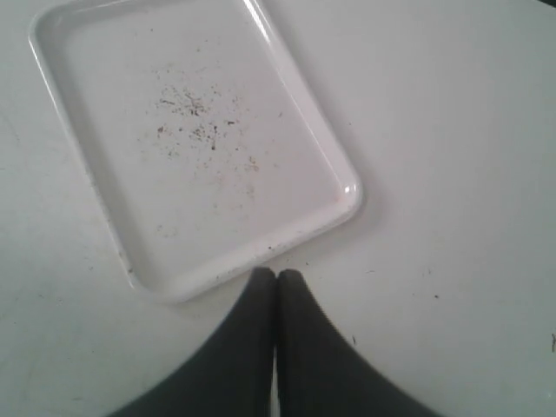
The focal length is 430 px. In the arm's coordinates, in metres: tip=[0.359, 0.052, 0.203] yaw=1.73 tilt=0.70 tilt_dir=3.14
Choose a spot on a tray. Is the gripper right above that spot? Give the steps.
Tray: at (217, 165)
Spot straight below the gripper: (230, 323)
Gap right in the picture ≈ -0.017 m
Gap up in the picture ≈ 0.119 m
Picture right, in the arm's axes = (cos(yaw), sin(yaw)) = (cos(1.73), sin(1.73)) = (-0.159, 0.987)
Picture up, in the arm's axes = (-sin(yaw), cos(yaw)) = (-0.987, -0.159)
Move = gap right × picture right + gap up × picture up = -0.017 × (-0.159, 0.987) + 0.119 × (-0.987, -0.159) = (-0.115, -0.036) m
Target = tip + move = (0.359, 0.052) + (-0.115, -0.036) = (0.244, 0.016) m
Distance to move = √((-0.115)² + (-0.036)²) = 0.121 m
Lined up (within 0.02 m)? 0.121 ≥ 0.02, so no
